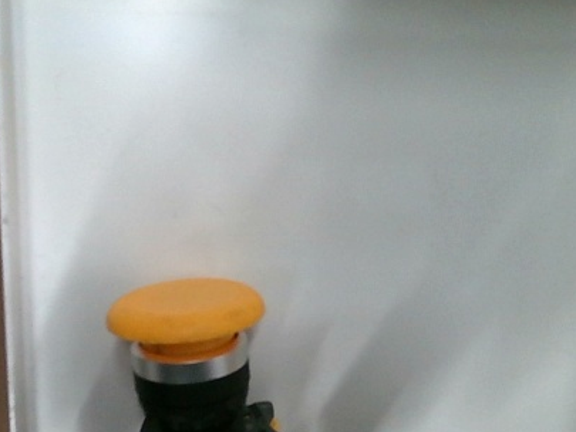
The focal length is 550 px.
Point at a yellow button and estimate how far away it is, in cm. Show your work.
Position in the image: (181, 317)
Edges: (107, 317), (260, 317)
Size in pixels = 260 - 107 = 153 px
Actual size ~ 5.1 cm
Depth = focal length * actual size / size in pixels = 550 * 5.1 / 153 = 18.3 cm
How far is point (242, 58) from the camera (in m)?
0.19
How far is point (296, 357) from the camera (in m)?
0.21
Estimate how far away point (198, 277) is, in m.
0.20
